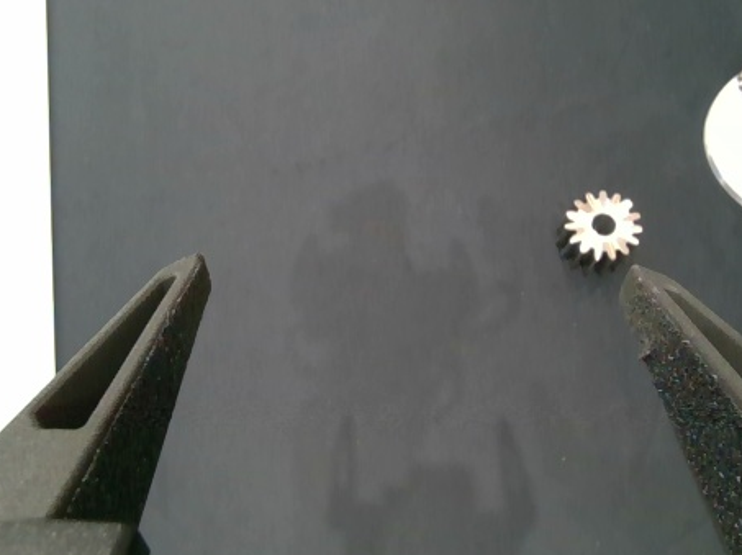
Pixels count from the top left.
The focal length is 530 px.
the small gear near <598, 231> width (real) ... 0.048m
